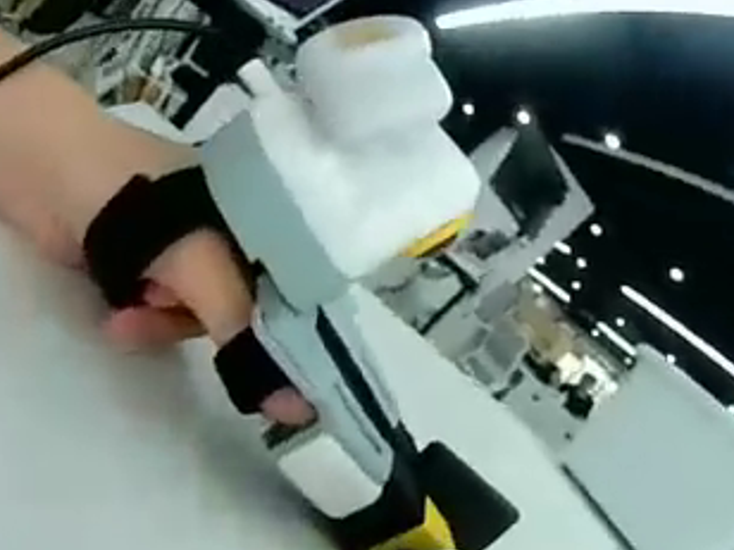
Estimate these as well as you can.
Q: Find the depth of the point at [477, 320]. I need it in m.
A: The estimated depth of the point at [477, 320] from the camera is 3.39 m.
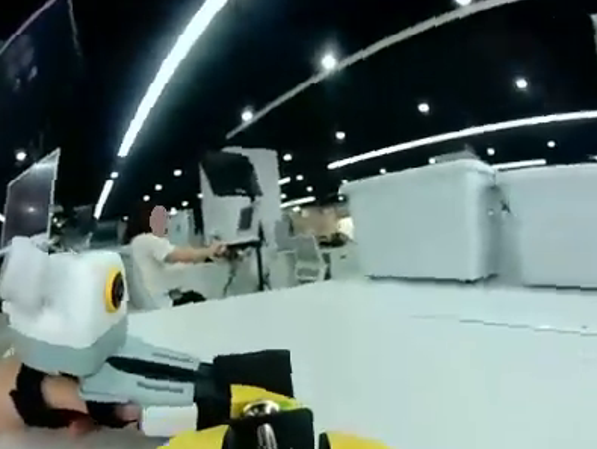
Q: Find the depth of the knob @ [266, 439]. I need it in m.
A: The estimated depth of the knob @ [266, 439] from the camera is 0.12 m.
